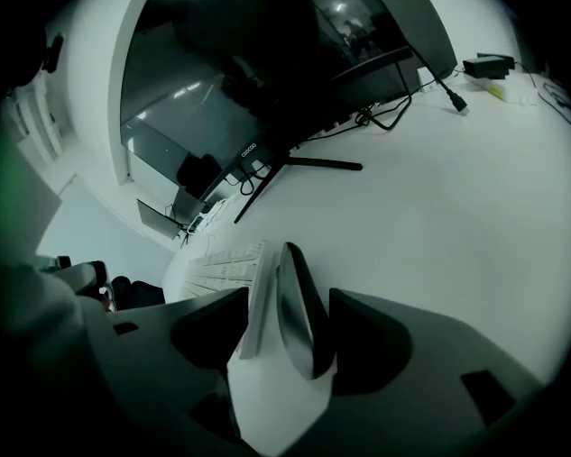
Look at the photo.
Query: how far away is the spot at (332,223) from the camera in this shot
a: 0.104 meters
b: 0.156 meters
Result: b
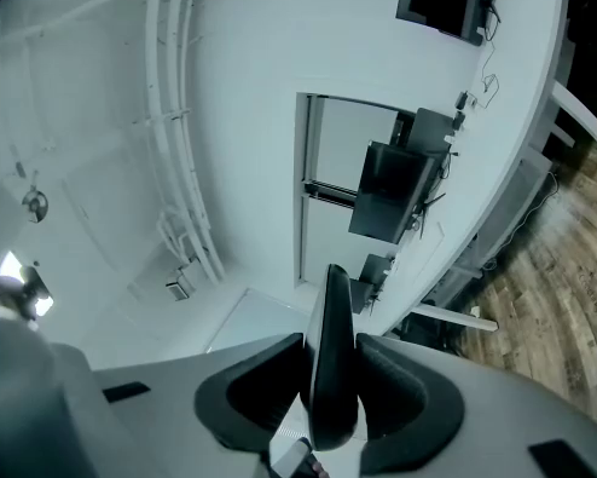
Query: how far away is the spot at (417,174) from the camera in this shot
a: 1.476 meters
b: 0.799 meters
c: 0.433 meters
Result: b
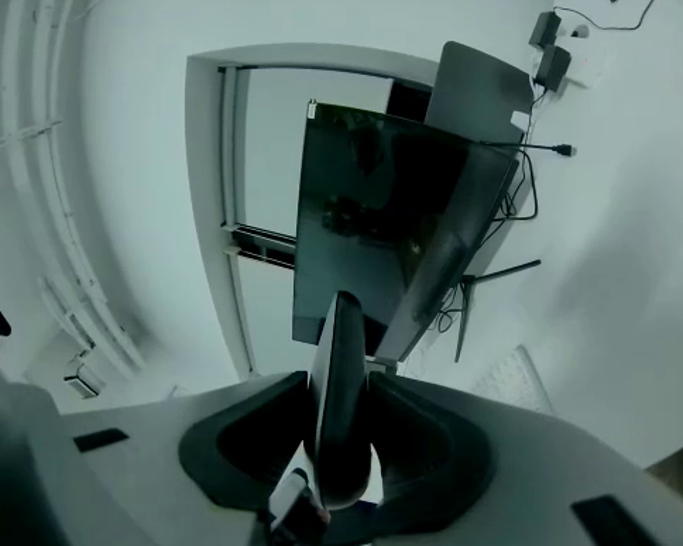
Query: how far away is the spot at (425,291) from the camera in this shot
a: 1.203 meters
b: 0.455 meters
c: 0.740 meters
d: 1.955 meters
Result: b
